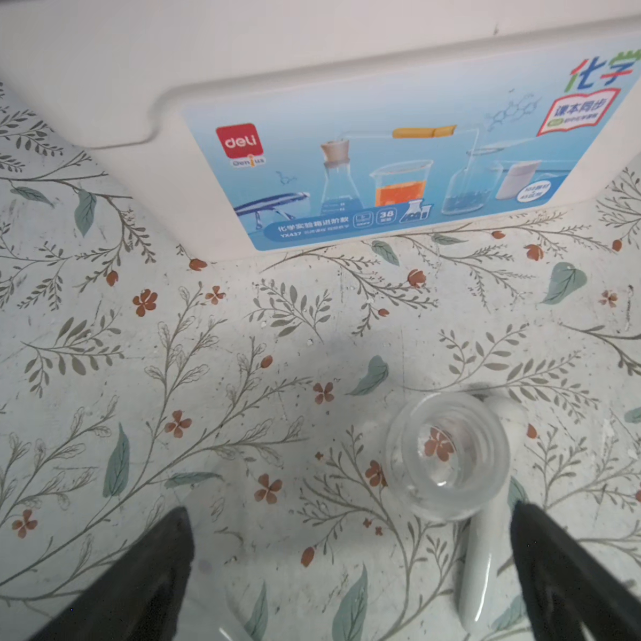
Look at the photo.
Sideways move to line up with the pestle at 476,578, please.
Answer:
I'd say 5.7 centimetres to the right.
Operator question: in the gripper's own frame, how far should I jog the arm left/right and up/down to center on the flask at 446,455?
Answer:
It's 5.1 centimetres to the right and 5.6 centimetres down.
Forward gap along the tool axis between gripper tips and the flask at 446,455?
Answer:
Approx. 7.7 centimetres.
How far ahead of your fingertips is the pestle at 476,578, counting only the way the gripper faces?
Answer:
Estimated 3.5 centimetres.
